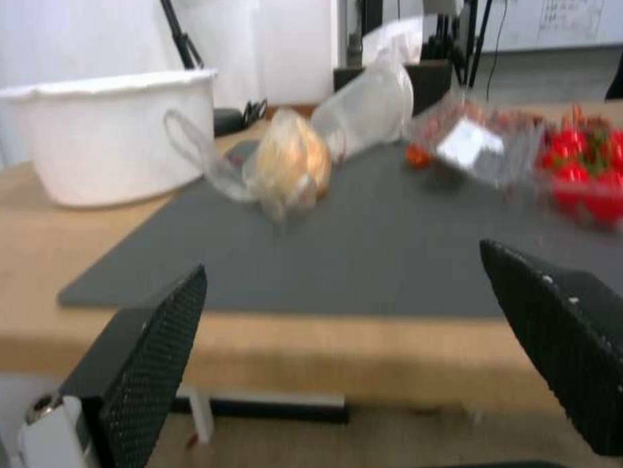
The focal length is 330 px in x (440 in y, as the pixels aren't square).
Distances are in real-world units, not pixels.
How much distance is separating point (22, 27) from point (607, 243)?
1.14 metres

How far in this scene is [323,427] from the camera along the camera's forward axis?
109.6 cm

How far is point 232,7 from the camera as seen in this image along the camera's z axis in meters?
0.74

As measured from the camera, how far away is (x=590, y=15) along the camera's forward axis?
2.15 metres

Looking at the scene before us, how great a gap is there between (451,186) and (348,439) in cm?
90.2

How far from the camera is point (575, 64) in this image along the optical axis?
2402 millimetres

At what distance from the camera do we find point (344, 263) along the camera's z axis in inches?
9.06

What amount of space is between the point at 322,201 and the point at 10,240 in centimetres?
29.1

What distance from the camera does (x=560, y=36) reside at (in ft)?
7.22

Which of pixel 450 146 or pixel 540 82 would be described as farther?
pixel 540 82

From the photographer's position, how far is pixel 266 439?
107.5 centimetres

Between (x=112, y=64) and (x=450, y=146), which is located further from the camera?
(x=112, y=64)

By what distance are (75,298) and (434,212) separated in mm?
276

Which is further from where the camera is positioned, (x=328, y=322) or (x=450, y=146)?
(x=450, y=146)

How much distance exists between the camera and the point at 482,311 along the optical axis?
7.15 inches

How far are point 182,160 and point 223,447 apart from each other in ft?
2.97

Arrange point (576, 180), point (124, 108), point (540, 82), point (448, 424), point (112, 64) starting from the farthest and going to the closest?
1. point (540, 82)
2. point (448, 424)
3. point (112, 64)
4. point (124, 108)
5. point (576, 180)

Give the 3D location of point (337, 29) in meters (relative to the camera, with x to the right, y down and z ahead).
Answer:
(0.056, -0.331, 0.714)

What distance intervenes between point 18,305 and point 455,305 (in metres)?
0.28

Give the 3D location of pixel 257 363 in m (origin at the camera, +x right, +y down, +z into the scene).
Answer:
(-0.030, 0.055, 0.186)

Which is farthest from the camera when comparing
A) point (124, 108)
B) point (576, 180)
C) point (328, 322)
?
point (124, 108)

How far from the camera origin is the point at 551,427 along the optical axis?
1.04 meters

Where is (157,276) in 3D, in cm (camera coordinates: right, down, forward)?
(-10.9, 2.3, 23.5)
